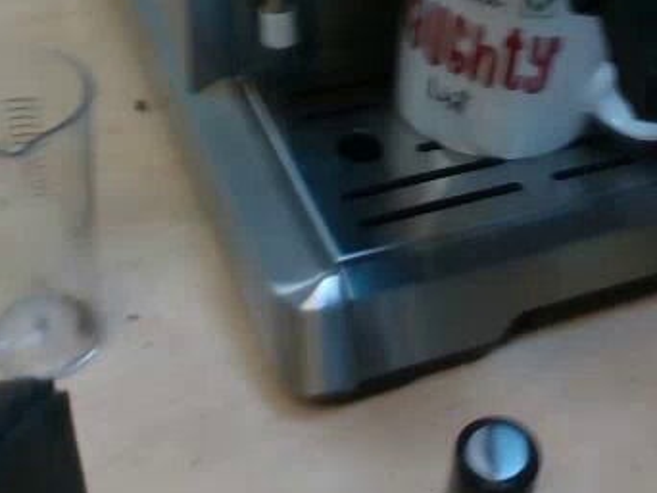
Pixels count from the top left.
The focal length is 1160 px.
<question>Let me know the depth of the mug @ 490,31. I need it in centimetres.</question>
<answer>39.1</answer>
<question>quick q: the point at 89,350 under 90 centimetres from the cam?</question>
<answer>yes</answer>
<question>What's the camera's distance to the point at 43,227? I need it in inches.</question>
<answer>14.6</answer>
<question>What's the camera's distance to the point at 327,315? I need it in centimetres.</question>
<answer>38.5</answer>
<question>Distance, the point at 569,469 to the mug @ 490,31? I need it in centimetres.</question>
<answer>15.3</answer>
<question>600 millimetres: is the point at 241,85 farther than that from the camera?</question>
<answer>no</answer>
